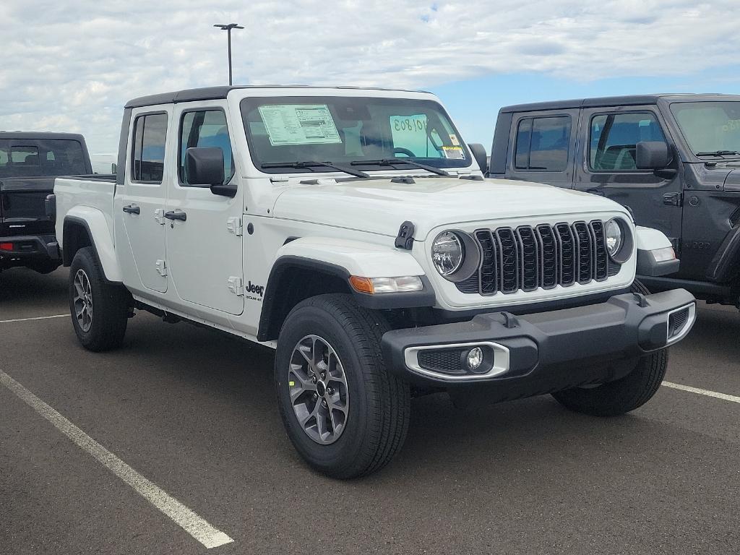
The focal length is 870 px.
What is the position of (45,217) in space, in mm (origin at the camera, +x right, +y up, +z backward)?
(-3646, 677, -9750)

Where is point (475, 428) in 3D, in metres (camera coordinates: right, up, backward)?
(0.63, -0.90, -5.17)

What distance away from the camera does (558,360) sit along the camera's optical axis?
395 cm

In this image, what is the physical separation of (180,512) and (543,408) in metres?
2.57

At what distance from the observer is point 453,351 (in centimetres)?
383

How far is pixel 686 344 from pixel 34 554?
569 cm

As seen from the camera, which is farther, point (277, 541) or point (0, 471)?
point (0, 471)

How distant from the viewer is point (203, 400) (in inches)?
230

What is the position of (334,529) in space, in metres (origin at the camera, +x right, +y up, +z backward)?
(-0.16, -1.09, -3.77)

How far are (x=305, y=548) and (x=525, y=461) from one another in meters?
1.48

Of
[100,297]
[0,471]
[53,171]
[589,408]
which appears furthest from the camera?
[53,171]

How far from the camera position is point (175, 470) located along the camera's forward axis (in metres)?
4.50

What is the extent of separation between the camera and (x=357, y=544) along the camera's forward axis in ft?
11.9

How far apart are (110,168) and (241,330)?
6210 mm

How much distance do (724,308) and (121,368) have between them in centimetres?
626

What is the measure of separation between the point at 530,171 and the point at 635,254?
3.79 meters

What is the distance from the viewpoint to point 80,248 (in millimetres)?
7316

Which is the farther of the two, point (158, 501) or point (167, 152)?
point (167, 152)

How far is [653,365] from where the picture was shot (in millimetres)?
4898

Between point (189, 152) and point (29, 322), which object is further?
point (29, 322)

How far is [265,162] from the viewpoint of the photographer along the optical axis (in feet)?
16.6

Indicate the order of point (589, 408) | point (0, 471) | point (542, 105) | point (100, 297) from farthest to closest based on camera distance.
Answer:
1. point (542, 105)
2. point (100, 297)
3. point (589, 408)
4. point (0, 471)

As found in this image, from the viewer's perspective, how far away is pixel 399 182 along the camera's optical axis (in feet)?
16.5
